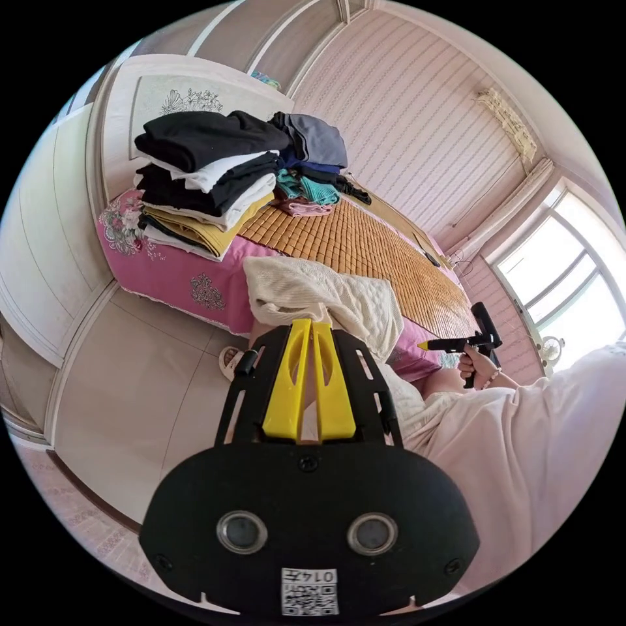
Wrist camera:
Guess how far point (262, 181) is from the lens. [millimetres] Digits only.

331

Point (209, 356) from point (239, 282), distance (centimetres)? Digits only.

48.2

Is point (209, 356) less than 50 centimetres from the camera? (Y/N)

N

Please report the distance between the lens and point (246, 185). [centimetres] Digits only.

28.7

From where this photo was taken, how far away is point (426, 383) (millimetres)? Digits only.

669

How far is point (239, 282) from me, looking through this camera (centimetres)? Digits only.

40.3

